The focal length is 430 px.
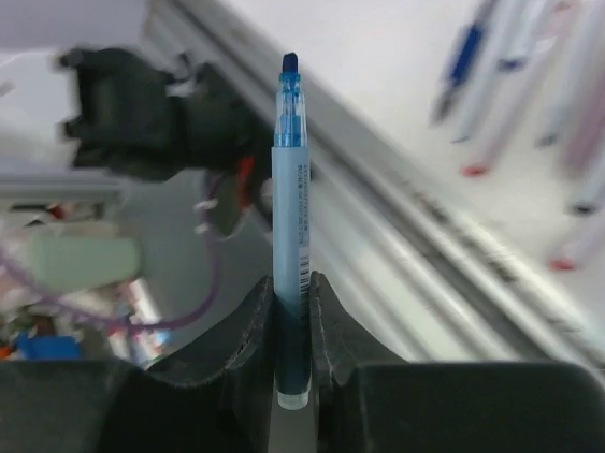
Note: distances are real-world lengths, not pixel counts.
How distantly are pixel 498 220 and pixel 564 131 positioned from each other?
52 millimetres

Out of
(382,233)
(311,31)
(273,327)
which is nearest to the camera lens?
(273,327)

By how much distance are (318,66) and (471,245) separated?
173 millimetres

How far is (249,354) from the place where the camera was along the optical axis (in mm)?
79

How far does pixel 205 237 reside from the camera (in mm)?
463

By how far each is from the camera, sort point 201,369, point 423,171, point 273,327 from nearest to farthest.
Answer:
point 201,369 < point 273,327 < point 423,171

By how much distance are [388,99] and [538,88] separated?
0.09 metres

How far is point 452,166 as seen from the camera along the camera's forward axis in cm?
23.4

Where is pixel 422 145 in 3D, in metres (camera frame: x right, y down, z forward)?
(0.071, -0.048, 0.249)

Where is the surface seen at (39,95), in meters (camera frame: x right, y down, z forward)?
(-0.161, -0.081, 0.260)

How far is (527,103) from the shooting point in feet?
0.66

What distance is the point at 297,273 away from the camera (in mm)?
123

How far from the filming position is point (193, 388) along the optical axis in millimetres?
43

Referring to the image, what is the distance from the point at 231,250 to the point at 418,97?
24.4cm

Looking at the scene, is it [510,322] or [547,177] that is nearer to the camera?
[547,177]

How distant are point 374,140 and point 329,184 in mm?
52

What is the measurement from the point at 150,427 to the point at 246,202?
0.36 m

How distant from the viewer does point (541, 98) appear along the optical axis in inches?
7.71

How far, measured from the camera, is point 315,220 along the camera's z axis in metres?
0.33

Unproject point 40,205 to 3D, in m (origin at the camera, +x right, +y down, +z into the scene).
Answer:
(-0.405, -0.033, 0.657)

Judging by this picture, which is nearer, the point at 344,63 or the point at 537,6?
the point at 537,6

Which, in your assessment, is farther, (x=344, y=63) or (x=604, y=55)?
(x=344, y=63)

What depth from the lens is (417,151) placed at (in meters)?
0.25
